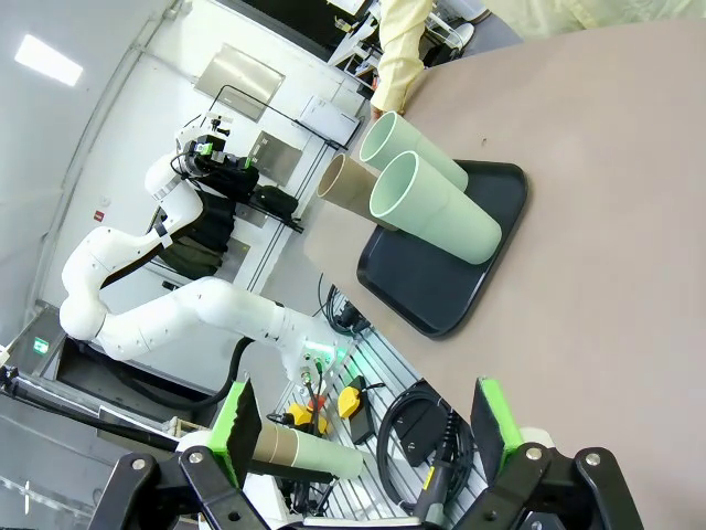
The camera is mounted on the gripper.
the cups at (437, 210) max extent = 17.3 centimetres
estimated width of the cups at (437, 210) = 7.6 centimetres
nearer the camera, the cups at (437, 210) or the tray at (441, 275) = the cups
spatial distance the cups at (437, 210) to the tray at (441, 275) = 15.7 centimetres
